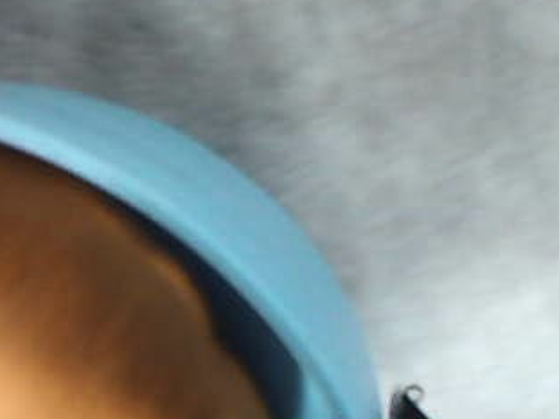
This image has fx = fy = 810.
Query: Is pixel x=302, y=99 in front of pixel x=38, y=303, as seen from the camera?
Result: No
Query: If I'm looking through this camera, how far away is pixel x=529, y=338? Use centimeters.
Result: 14.8
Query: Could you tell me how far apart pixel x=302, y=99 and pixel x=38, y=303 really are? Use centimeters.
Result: 5.5
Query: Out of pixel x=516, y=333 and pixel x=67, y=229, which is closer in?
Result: pixel x=67, y=229
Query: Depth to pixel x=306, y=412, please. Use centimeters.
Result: 13.7
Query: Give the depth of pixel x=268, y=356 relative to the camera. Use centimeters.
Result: 13.7
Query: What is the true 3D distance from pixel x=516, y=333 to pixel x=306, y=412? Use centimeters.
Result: 4.3
